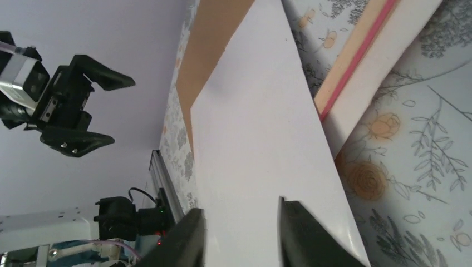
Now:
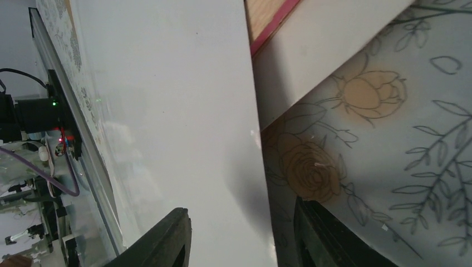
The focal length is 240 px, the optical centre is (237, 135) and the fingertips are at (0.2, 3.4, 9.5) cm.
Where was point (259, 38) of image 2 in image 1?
[323, 113]
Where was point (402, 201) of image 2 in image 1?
[421, 173]
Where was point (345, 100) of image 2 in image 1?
[374, 133]
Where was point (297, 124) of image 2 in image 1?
[352, 155]
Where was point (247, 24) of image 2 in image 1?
[316, 108]
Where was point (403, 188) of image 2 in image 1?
[418, 165]
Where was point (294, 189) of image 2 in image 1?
[361, 196]
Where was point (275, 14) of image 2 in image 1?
[328, 101]
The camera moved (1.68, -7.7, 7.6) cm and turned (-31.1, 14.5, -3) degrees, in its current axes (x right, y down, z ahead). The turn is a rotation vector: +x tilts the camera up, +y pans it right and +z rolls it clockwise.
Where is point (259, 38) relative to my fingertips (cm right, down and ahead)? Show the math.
Match in image 1: (323, 113)
Lens distortion: small
Corrected for the turn = (323, 113) rotated by (31.1, -14.5, 3) degrees = (274, -31)
Parallax in y = -31 - 38 = -69 px
Pixels from centre = -31 - 135 = -166 px
Depth = (focal length · move down - pixels from centre · move ahead) / parallax = (240 · (-7.7) - (-166) · 7.6) / (-69) = (-1848 - (-1261.6)) / (-69) = -586.4 / (-69) = 8.5 cm
Right of the camera = (x - centre x) · depth / focal length = (259 - 237) · 8.5 / 240 = 0.8 cm
Down from the camera = (y - centre y) · depth / focal length = (38 - 135) · 8.5 / 240 = -3.4 cm
Offset = (right, down, depth) - fingertips = (0.8, -3.4, 8.5) - (0.2, 3.4, 9.5) = (0.6, -6.8, -1.0) cm
Between the fingers? no
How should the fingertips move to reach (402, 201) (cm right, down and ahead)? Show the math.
Match in image 1: (421, 173)
Lens distortion: small
Corrected for the turn = (421, 173) rotated by (31.1, -14.5, 3) degrees = (346, 49)
Parallax in y = 49 - 201 = -152 px
Pixels from centre = 49 - 135 = -86 px
Depth = (focal length · move down - pixels from centre · move ahead) / parallax = (240 · (-7.7) - (-86) · 7.6) / (-152) = (-1848 - (-653.6)) / (-152) = -1194.4 / (-152) = 7.9 cm
Right of the camera = (x - centre x) · depth / focal length = (402 - 237) · 7.9 / 240 = 5.4 cm
Down from the camera = (y - centre y) · depth / focal length = (201 - 135) · 7.9 / 240 = 2.2 cm
Offset = (right, down, depth) - fingertips = (5.4, 2.2, 7.9) - (0.2, 3.4, 9.5) = (5.2, -1.2, -1.6) cm
Between the fingers? no
